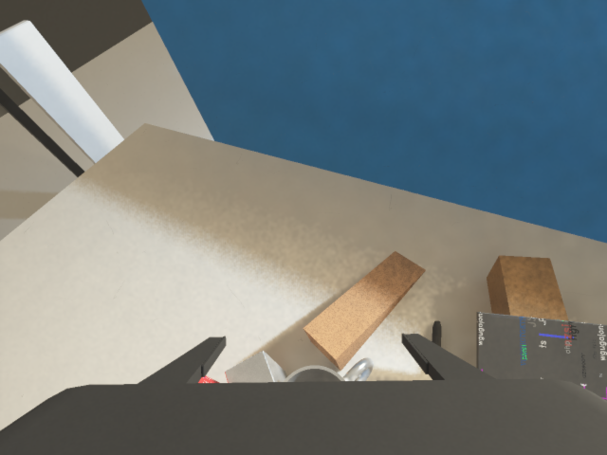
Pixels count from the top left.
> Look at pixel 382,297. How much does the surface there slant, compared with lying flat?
about 17°
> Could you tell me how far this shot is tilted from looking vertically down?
about 39°
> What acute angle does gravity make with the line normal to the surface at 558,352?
about 26°
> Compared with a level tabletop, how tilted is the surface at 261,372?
about 0°
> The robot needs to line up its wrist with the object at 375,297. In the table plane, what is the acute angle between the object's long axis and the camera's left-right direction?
about 44°
